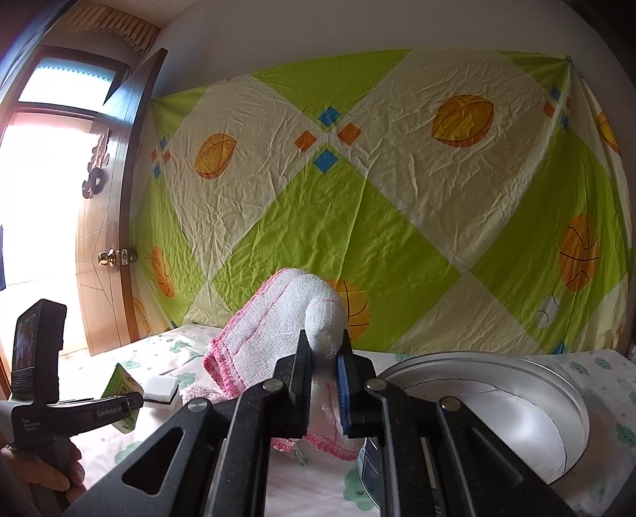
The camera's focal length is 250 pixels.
the pink-edged white dishcloth seen at column 278, row 318 camera range - 16 centimetres
farther target (the spot at column 167, row 226, the spot at column 468, row 198) - the spot at column 167, row 226
measured depth of the spot at column 443, row 120 - 35 centimetres
the spot at column 324, row 482 compared to the spot at column 301, row 72, nearer - the spot at column 324, row 482
nearer the camera, the spot at column 425, row 254 or the spot at column 501, row 359 - the spot at column 501, row 359
